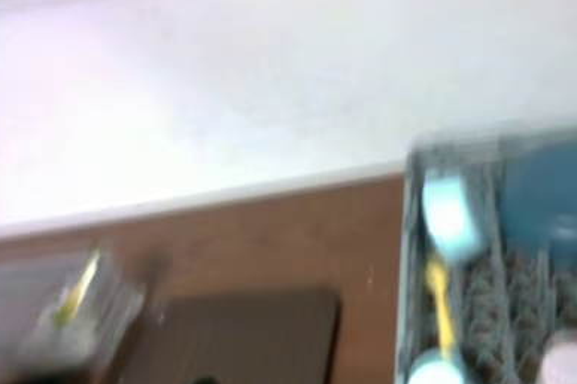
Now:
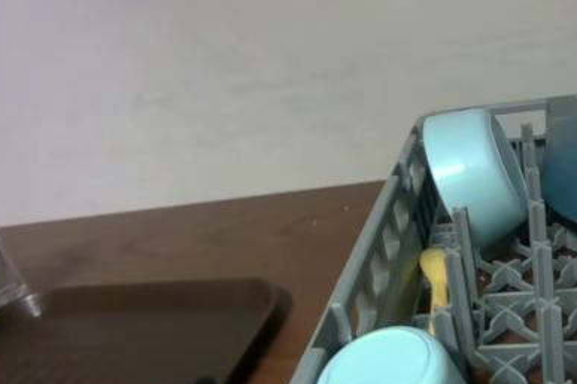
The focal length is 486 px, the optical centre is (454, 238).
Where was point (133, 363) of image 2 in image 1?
[254, 353]
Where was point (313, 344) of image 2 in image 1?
[398, 371]
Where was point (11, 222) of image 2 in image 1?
[74, 224]
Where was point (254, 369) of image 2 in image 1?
[335, 353]
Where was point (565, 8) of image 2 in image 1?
[511, 59]
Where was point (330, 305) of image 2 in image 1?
[398, 345]
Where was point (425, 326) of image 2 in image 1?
[435, 321]
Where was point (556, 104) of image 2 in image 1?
[507, 141]
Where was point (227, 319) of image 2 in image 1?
[303, 316]
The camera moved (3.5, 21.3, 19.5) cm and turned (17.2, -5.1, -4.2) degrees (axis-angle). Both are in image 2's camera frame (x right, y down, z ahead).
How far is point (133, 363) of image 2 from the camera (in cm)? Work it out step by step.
Same point in image 1: (254, 353)
Lens distortion: small
Without the rotation = (254, 353) rotated by (-17.2, 5.1, 4.2) degrees = (268, 501)
Disparity in y = 501 - 363 = 138 px
Pixels from centre = 501 - 238 = 263 px
Depth = (focal length × move down - pixels from centre × move ahead) / disparity = (486 × 21.3 - 263 × 19.5) / 138 = (10351.8 - 5128.5) / 138 = 5223.3 / 138 = 37.9 cm
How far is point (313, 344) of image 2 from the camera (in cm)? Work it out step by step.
Same point in image 1: (398, 371)
Lens distortion: small
Without the rotation = (398, 371) rotated by (-17.2, 5.1, 4.2) degrees = (420, 542)
Disparity in y = 542 - 344 = 198 px
Pixels from centre = 542 - 238 = 304 px
Depth = (focal length × move down - pixels from centre × move ahead) / disparity = (486 × 21.3 - 304 × 19.5) / 198 = (10351.8 - 5928) / 198 = 4423.8 / 198 = 22.3 cm
